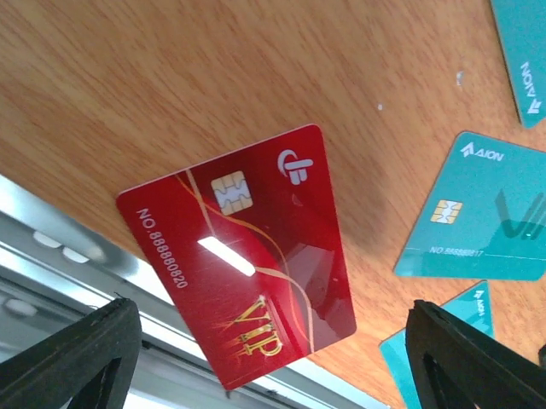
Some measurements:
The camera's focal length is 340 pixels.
Please work out how wide the red credit card at 235,230 is. 54 mm
For this image, determine the depth of the teal card at 471,307. 143 mm
What is the direct line distance between the teal card at 471,307 and the red credit card at 235,230? 116 mm
camera to the red credit card at 235,230 distance pls 92 mm
